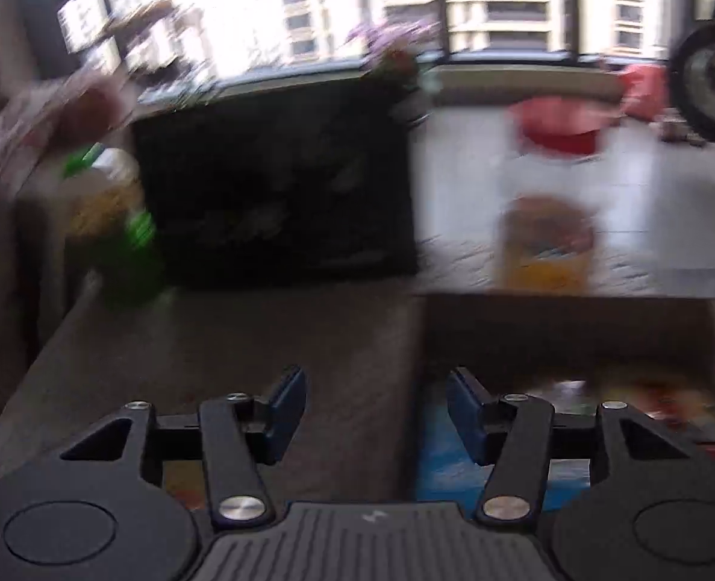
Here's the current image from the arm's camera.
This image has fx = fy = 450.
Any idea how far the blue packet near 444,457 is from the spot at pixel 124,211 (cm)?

34.6 centimetres.

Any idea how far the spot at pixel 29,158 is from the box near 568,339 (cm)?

57.2 centimetres.

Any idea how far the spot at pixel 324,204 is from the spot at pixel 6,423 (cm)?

34.4 centimetres.

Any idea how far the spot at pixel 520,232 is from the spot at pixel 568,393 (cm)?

10.9 centimetres.

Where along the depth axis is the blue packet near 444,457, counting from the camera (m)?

0.188 metres.

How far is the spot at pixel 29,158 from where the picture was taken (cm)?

41.1 centimetres.

